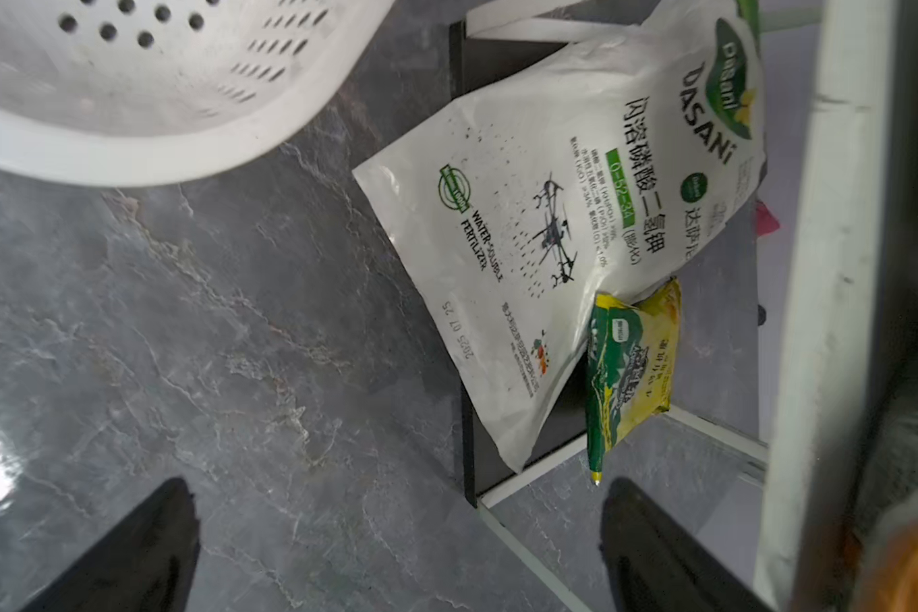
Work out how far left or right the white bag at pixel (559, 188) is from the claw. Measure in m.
Right by 0.094 m
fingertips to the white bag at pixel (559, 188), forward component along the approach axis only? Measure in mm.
Approx. 190 mm
